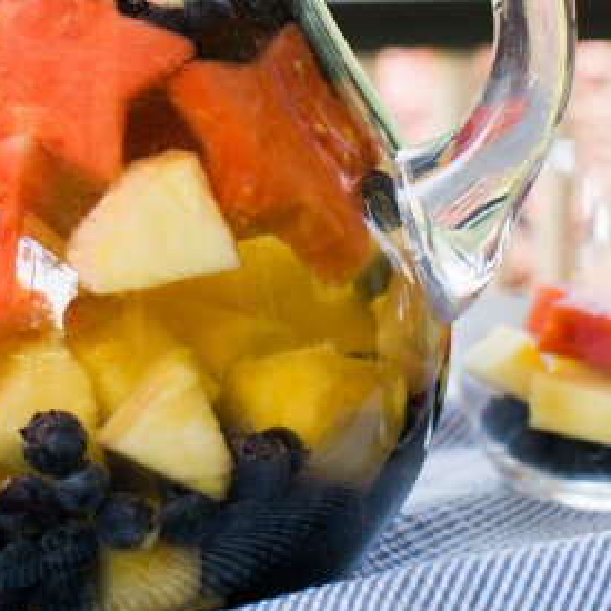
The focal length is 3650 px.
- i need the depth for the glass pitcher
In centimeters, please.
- Around 97.9 centimetres
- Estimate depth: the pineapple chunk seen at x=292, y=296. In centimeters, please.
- Around 99.2 centimetres
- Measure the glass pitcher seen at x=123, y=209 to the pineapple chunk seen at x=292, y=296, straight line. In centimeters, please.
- Around 5.4 centimetres
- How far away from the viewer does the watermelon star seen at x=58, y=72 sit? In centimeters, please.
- Around 99.5 centimetres
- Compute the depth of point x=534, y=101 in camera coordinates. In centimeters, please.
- Around 104.7 centimetres
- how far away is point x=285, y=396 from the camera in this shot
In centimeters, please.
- Around 98.5 centimetres
